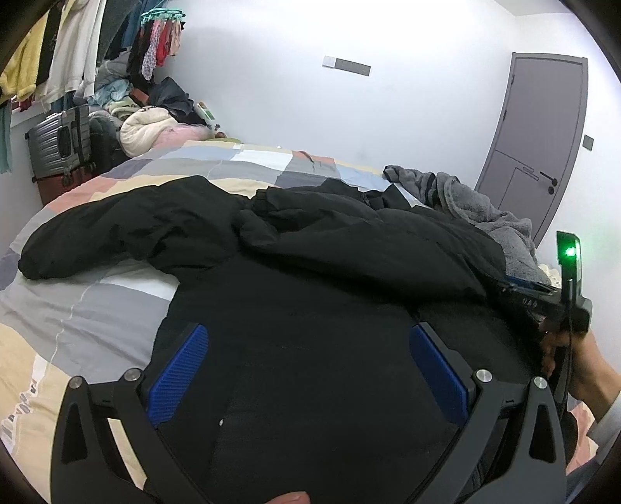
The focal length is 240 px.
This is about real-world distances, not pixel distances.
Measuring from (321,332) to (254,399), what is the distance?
9.3 cm

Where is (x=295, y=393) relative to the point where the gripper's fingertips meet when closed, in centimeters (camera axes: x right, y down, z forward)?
(-1.0, 7.7, 4.1)

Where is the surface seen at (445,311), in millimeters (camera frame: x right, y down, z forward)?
(183, 75, 274)

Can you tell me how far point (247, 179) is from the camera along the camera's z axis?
1.860 ft

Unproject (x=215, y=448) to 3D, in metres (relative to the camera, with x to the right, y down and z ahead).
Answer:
(-0.068, 0.142, 0.122)

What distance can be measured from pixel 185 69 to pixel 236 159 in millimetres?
1471

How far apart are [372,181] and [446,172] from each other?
140.2 centimetres

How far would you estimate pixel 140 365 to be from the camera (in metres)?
0.180

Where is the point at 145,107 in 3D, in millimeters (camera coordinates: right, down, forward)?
(-1109, -1013, 1113)

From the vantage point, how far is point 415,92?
52.77 inches

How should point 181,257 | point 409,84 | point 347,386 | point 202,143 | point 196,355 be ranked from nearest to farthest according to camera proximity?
point 196,355 → point 347,386 → point 181,257 → point 202,143 → point 409,84

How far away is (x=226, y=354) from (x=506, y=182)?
6.902 feet

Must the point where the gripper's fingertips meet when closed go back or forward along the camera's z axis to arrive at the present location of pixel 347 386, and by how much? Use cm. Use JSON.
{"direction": "forward", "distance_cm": 4.8}

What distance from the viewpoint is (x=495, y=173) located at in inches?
57.54

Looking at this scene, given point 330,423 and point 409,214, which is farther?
point 409,214

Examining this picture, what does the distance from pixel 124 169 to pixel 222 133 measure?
1201mm

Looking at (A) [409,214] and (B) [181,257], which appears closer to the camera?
(B) [181,257]

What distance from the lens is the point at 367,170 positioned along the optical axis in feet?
2.815

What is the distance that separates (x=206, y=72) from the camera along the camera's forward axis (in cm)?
128.7

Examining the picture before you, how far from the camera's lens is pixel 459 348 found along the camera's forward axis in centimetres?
22.0

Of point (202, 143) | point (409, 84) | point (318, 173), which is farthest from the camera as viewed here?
point (409, 84)

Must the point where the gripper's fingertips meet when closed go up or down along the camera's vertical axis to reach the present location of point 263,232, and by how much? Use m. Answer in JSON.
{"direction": "up", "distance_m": 0.065}

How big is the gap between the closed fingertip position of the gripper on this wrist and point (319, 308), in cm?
12.4

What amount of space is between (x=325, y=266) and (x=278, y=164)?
0.551 meters

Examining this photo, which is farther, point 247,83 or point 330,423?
point 247,83

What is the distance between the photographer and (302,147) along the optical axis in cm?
168.7

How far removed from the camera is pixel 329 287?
278mm
